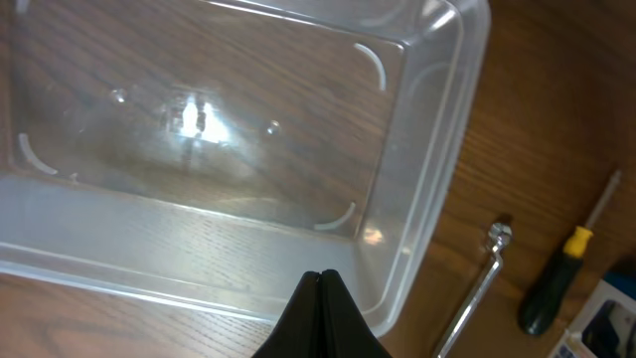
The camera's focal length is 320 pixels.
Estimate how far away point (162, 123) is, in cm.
25.4
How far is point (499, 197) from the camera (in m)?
0.259
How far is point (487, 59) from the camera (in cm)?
23.5
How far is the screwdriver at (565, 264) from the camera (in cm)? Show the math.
Real size ≈ 14.8 cm
Opposite edges: (526, 331), (620, 173)
Size in the image = sqrt((620 - 526)^2 + (331 - 173)^2) = 184 px
Depth = focal length * real size / size in the image = 320 * 14.8 / 184 = 25.7 cm
